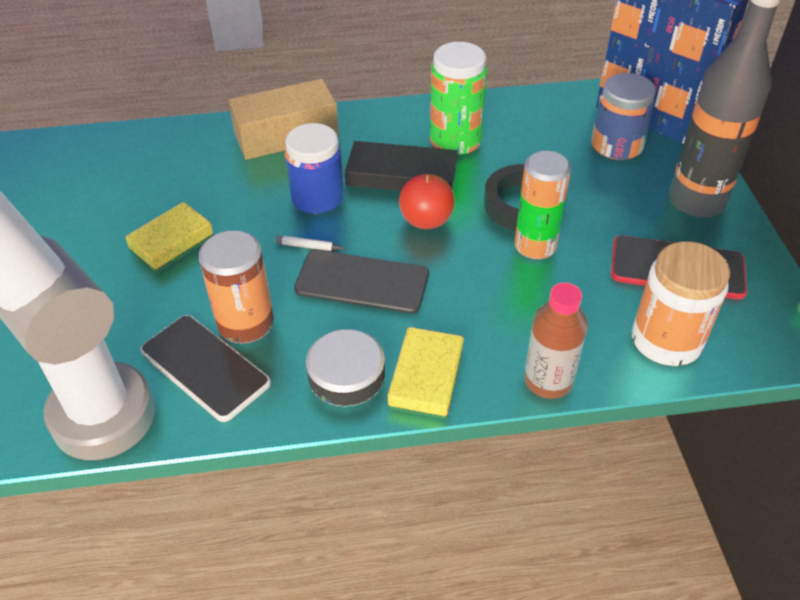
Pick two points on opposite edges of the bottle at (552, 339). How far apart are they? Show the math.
Actual size ≈ 5.3 cm
Endpoints: (531, 334), (582, 346)
Size in the image = √((582 - 531)² + (346 - 334)²) = 52 px
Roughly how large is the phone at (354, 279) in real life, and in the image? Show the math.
Actual size ≈ 15.4 cm
Endpoints: (300, 271), (424, 290)
Size in the image = √((424 - 300)² + (290 - 271)²) = 125 px
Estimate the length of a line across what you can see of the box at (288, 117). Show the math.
Actual size ≈ 14.5 cm
Endpoints: (234, 130), (336, 107)
Size in the image = √((336 - 234)² + (130 - 107)²) = 105 px
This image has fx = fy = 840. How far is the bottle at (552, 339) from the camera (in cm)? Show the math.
Distance from the camera = focal length · actual size / size in the image = 840 · 5.3 / 52 = 85.6 cm
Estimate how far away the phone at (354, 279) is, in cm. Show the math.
Distance from the camera = focal length · actual size / size in the image = 840 · 15.4 / 125 = 103.5 cm
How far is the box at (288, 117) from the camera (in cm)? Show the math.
Distance from the camera = focal length · actual size / size in the image = 840 · 14.5 / 105 = 116.0 cm
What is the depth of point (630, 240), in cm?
106.4
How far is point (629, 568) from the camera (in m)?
1.71
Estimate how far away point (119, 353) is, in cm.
96.1
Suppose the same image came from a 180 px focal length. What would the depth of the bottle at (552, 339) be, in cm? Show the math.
Distance from the camera = focal length · actual size / size in the image = 180 · 5.3 / 52 = 18.3 cm
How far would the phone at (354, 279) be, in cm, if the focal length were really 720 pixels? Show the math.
Distance from the camera = focal length · actual size / size in the image = 720 · 15.4 / 125 = 88.7 cm
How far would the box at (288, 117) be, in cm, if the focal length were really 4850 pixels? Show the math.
Distance from the camera = focal length · actual size / size in the image = 4850 · 14.5 / 105 = 669.8 cm
